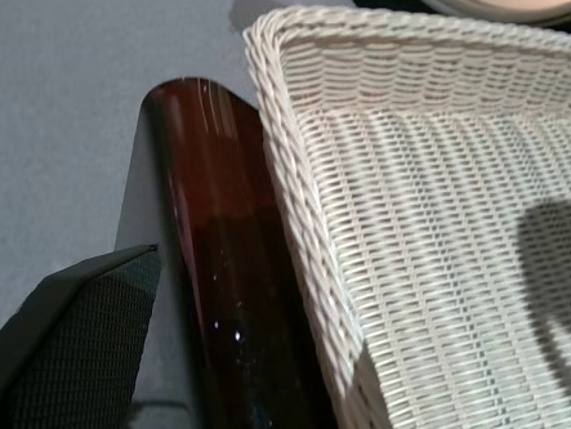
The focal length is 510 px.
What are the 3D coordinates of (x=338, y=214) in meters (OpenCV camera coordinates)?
(0.031, 0.000, 0.291)

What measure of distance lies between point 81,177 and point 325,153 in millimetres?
436

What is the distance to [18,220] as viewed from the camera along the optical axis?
23.96 inches

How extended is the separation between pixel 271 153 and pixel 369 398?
0.372 feet

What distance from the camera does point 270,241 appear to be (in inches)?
10.58

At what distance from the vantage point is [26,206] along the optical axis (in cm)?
61.8

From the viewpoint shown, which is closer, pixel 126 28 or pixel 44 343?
pixel 44 343

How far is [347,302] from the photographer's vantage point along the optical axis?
0.206 m

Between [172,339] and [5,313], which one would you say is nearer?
[172,339]

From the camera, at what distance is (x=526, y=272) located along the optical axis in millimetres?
315

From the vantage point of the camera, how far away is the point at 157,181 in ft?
0.947

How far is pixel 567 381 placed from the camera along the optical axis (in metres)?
0.286

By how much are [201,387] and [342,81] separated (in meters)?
0.195

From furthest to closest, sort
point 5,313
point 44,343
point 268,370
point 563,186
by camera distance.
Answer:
point 5,313 → point 563,186 → point 268,370 → point 44,343

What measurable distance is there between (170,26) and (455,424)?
70.7 centimetres

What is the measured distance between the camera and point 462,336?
28.0 centimetres

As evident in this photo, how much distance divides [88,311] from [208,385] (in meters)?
0.166

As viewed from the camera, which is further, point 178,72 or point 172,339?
point 178,72

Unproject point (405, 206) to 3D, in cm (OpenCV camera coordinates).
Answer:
(7.4, -0.5, 30.8)

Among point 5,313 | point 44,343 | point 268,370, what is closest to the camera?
point 44,343

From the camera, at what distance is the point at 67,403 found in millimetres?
76

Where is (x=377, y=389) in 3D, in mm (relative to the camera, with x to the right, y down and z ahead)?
(35, 68, 194)

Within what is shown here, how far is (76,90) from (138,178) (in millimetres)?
439
